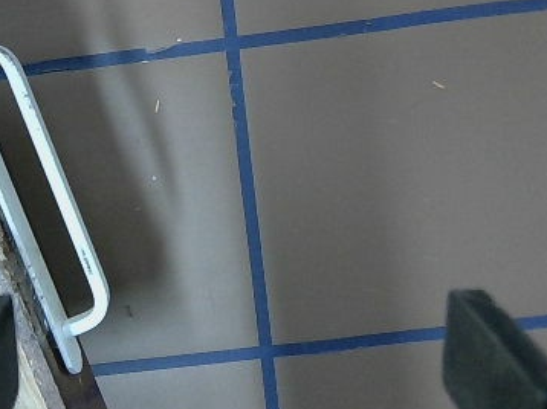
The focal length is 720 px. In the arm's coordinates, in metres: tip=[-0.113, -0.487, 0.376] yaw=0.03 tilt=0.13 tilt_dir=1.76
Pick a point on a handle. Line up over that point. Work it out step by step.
Handle: pixel (71, 215)
Where the gripper would land: (217, 150)
Error right in the image ≈ -0.080 m
Error up in the image ≈ -0.019 m
Image right, in the arm's axes = (cos(yaw), sin(yaw)) = (cos(0.03), sin(0.03)) = (1.000, 0.030)
Image up, in the arm's axes = (-sin(yaw), cos(yaw)) = (-0.030, 1.000)
Move = error right · image right + error up · image up = -0.080 · (1.000, 0.030) + (-0.019) · (-0.030, 1.000) = (-0.079, -0.021) m
Goal = tip + move = (-0.113, -0.487) + (-0.079, -0.021) = (-0.192, -0.508) m
Length of the move = √((-0.079)² + (-0.021)²) = 0.082 m
Already lined up (within 0.02 m)? 0.082 ≥ 0.02, so no
